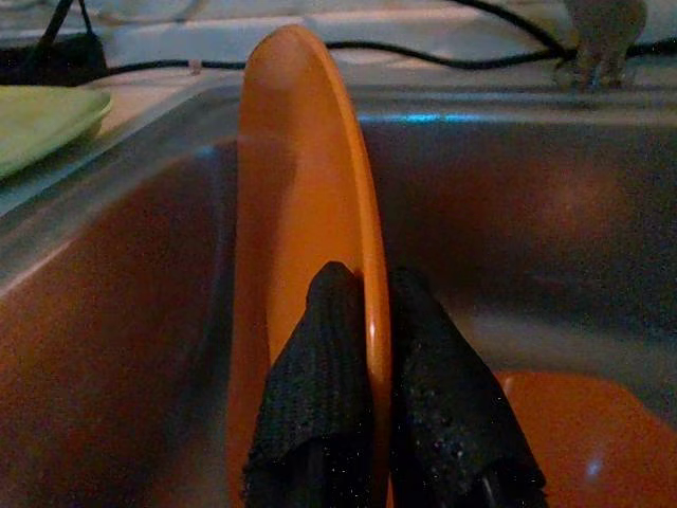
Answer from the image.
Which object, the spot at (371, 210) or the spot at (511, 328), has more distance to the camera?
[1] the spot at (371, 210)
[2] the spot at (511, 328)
2
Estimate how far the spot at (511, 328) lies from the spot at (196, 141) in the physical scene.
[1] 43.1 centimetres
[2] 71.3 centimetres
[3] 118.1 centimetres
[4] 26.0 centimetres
4
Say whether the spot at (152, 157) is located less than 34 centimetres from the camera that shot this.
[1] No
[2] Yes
2
